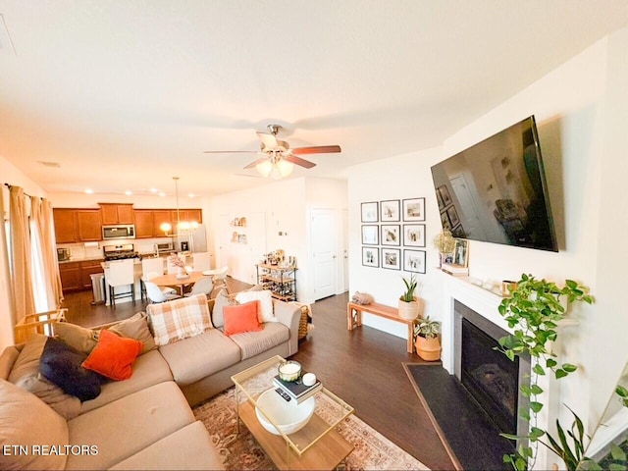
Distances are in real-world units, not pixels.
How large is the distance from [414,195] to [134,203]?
786 centimetres

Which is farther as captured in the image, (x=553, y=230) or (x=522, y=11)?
(x=553, y=230)

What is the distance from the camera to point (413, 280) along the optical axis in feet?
11.0

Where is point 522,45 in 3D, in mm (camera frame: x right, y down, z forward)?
(1117, -1017, 1283)

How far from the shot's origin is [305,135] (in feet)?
8.18

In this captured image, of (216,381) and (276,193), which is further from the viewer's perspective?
(276,193)

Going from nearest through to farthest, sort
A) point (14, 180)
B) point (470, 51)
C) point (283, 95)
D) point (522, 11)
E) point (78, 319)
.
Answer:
point (522, 11) < point (470, 51) < point (283, 95) < point (14, 180) < point (78, 319)

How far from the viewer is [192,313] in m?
2.84

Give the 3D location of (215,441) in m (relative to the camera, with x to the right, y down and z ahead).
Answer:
(-0.77, 1.61, 1.87)

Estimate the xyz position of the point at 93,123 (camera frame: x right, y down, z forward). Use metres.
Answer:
(-1.90, -0.97, 2.07)

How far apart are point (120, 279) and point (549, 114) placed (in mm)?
6693

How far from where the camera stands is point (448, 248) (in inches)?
109

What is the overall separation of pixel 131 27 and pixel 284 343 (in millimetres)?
2959

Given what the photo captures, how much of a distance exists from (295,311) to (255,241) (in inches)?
143

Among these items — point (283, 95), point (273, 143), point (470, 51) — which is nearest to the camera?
point (470, 51)

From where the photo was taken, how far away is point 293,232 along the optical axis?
5.09m

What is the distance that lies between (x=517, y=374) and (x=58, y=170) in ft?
20.0

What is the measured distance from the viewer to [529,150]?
4.45 ft

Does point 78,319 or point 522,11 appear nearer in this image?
point 522,11

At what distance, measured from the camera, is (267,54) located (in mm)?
1297

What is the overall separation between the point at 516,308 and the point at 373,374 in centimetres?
175

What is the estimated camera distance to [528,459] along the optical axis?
1590 millimetres

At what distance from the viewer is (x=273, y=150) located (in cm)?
212
